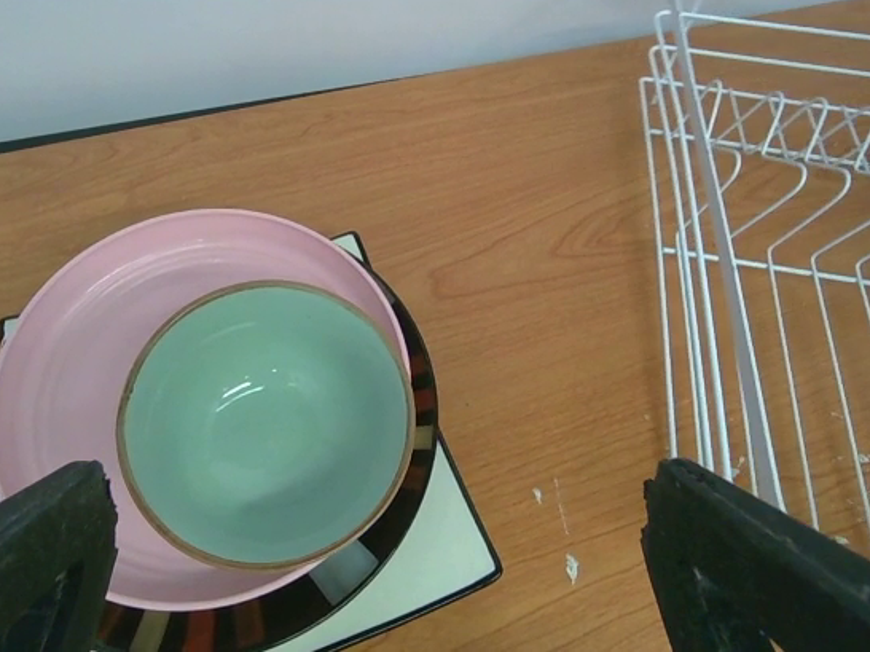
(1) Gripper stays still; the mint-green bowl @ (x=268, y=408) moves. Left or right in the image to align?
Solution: Right
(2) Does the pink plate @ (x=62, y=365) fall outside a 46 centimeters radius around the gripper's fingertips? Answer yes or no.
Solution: No
